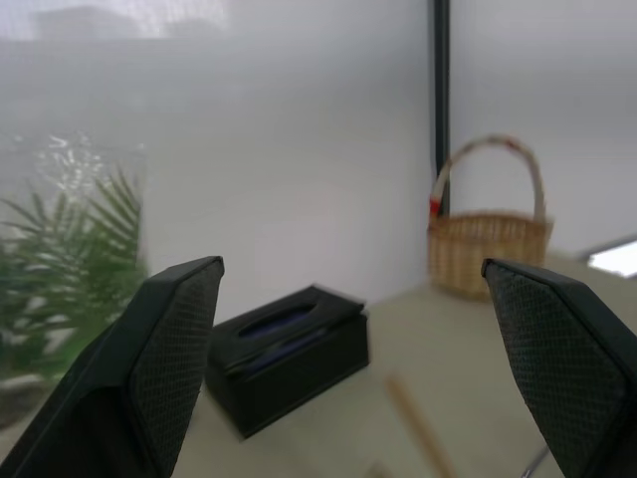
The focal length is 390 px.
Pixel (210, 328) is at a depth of 0.09 m.
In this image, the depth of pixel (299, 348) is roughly 0.46 m.
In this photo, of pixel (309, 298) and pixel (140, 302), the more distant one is pixel (309, 298).
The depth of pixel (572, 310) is 0.07 m.
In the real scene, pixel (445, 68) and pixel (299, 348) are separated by 0.75 m, point to point.
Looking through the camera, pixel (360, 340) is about 0.52 m away.
